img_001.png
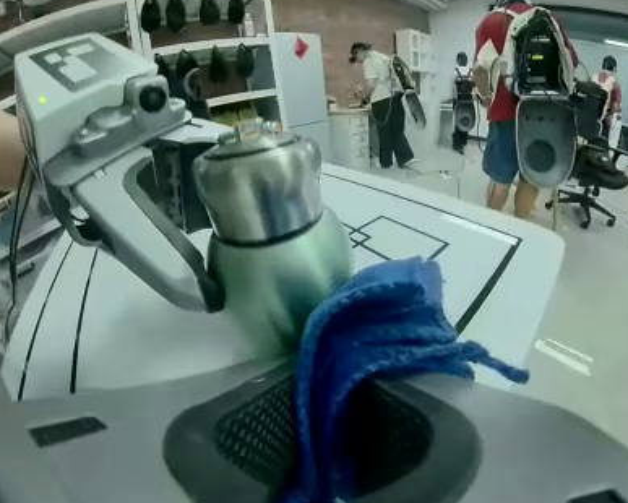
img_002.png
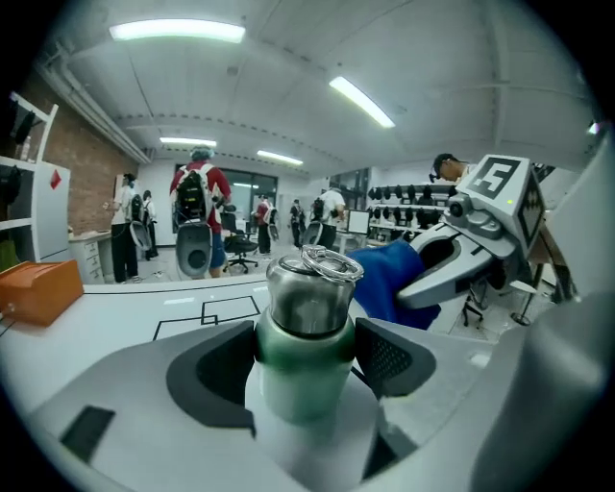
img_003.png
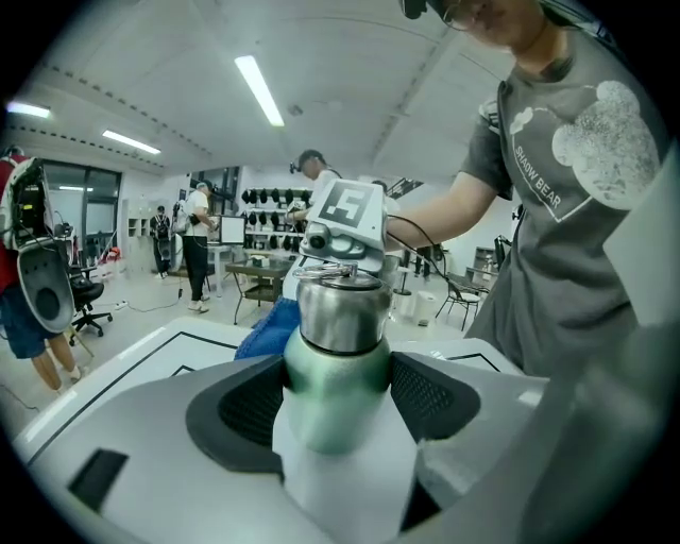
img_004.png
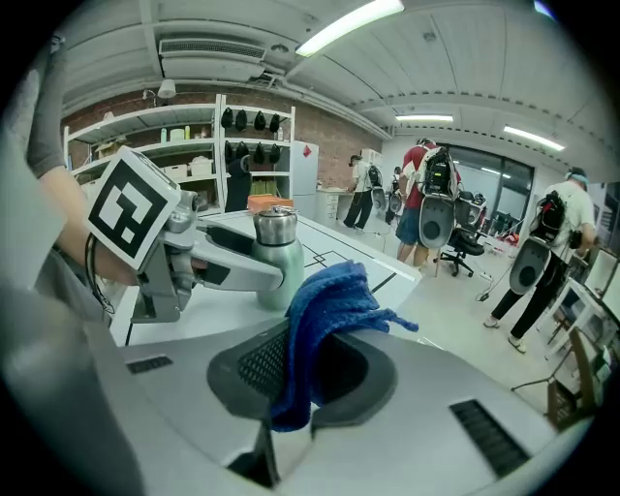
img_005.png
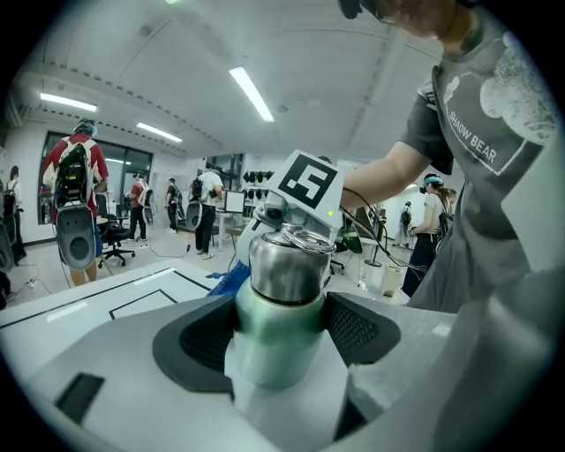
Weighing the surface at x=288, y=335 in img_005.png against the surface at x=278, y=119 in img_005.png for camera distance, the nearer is the surface at x=288, y=335 in img_005.png.
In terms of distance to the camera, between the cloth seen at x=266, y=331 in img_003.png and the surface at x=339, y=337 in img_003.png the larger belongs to the cloth seen at x=266, y=331 in img_003.png.
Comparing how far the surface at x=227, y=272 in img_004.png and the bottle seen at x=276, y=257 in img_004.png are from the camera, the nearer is the surface at x=227, y=272 in img_004.png.
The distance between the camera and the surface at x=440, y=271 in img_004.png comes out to one hundred sixty-seven centimetres.
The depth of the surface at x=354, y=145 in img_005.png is two hundred sixty-nine centimetres.
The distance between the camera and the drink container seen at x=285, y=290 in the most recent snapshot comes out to seven centimetres.
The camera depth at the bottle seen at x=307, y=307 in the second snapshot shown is six centimetres.
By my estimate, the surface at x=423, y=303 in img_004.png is one hundred twenty-three centimetres from the camera.
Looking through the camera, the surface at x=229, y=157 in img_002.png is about four hundred two centimetres away.
